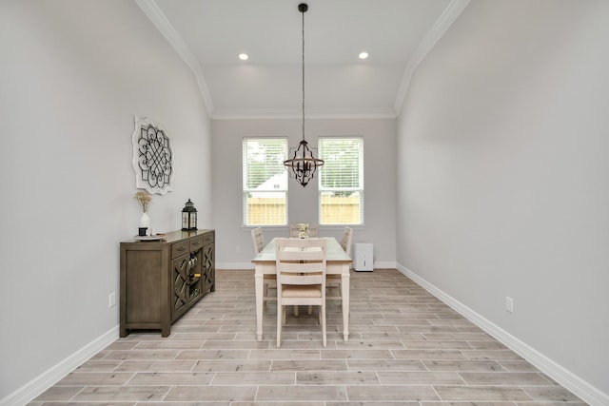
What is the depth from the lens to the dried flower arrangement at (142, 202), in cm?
273.6
